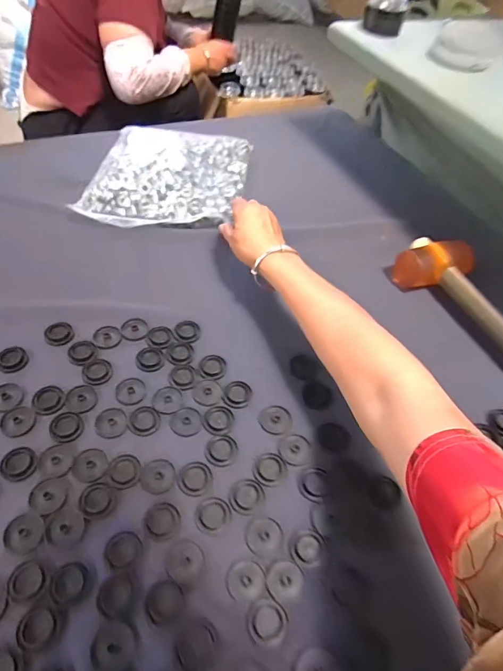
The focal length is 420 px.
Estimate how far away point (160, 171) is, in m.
0.68
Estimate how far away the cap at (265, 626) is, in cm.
34.4
